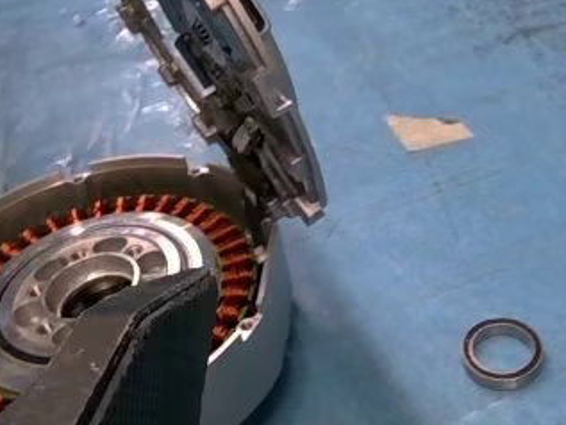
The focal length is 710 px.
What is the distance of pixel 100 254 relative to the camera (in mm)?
183

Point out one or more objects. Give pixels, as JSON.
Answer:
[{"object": "small ring", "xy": [504, 352]}]

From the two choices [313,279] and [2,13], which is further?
[2,13]

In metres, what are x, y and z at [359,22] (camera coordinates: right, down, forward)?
(0.038, -0.094, 0.346)

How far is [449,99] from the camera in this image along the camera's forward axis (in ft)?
0.900

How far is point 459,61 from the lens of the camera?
0.297 m

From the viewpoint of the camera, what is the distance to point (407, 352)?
0.181 meters

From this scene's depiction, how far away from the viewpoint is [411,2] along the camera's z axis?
355mm

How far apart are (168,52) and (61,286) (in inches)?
2.48

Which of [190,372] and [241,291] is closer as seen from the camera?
[190,372]

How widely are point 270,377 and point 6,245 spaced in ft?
0.268

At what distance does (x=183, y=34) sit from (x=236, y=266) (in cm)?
5.5

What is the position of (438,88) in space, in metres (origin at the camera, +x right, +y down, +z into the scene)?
(0.064, -0.051, 0.284)

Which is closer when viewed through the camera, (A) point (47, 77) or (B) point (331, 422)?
(B) point (331, 422)

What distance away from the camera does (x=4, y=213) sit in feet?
0.645

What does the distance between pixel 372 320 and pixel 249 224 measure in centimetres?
4.4

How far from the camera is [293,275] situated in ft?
0.697

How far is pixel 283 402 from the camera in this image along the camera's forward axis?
0.581 ft
